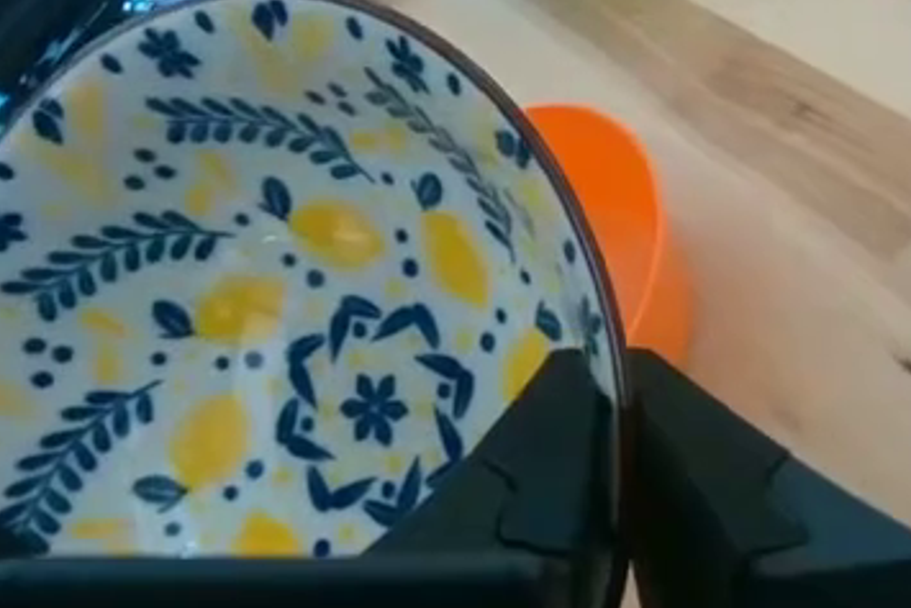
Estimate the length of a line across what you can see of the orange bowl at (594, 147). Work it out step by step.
Actual size ≈ 8.6 cm
Opposite edges: (574, 105), (685, 359)
Size in the image = sqrt((685 - 574)^2 + (359 - 105)^2) = 277 px
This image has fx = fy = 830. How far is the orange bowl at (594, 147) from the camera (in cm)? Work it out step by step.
Depth = focal length * actual size / size in the image = 830 * 8.6 / 277 = 25.8 cm
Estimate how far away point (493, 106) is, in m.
0.10
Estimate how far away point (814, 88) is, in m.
0.27
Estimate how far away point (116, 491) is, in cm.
14.3
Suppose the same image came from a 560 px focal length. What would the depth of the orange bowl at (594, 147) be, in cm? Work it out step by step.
Depth = focal length * actual size / size in the image = 560 * 8.6 / 277 = 17.4 cm
